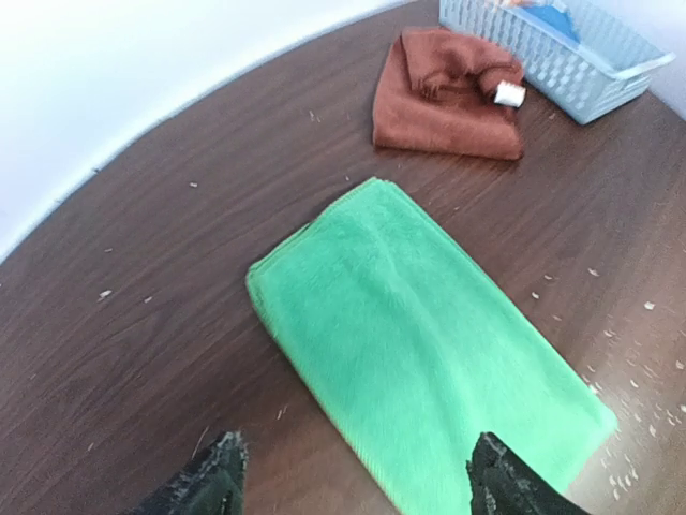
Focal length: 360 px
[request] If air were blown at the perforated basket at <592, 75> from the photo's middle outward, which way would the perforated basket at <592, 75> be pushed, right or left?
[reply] Right.
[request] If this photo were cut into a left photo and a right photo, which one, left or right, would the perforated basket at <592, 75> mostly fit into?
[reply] Right.
